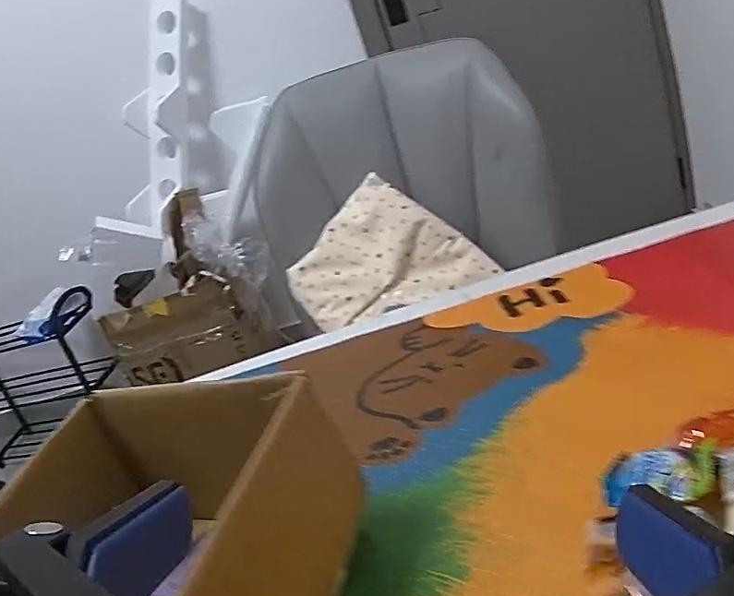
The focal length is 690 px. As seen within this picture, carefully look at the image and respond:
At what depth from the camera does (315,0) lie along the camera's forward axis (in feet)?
6.003

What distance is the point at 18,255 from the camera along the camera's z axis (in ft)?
6.856

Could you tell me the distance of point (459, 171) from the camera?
111.5 cm

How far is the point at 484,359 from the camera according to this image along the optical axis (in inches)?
19.37

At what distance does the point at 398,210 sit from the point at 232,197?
2.901ft

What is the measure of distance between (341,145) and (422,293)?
289 millimetres

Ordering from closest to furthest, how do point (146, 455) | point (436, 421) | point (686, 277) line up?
point (146, 455)
point (436, 421)
point (686, 277)

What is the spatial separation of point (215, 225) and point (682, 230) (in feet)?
4.920

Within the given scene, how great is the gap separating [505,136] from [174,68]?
1132mm

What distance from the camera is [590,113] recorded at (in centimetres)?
197.6

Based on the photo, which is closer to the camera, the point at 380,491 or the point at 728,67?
the point at 380,491

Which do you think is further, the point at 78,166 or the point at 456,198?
the point at 78,166

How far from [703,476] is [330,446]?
7.05 inches

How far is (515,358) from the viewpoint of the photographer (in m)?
0.479

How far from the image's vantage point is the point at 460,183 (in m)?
1.121

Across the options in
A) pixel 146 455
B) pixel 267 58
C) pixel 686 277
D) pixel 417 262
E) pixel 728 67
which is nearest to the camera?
pixel 146 455

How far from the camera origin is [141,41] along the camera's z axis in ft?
6.052

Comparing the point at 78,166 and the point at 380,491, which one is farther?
the point at 78,166

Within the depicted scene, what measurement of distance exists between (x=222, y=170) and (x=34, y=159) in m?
0.632

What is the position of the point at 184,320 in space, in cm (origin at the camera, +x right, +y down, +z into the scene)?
(-49.6, 5.9, 182.9)

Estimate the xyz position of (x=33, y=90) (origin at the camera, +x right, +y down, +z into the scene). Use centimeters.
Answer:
(-102.8, -64.1, 188.3)

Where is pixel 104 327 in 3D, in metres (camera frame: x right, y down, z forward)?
(-0.740, 0.077, 1.851)

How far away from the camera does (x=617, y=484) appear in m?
0.305
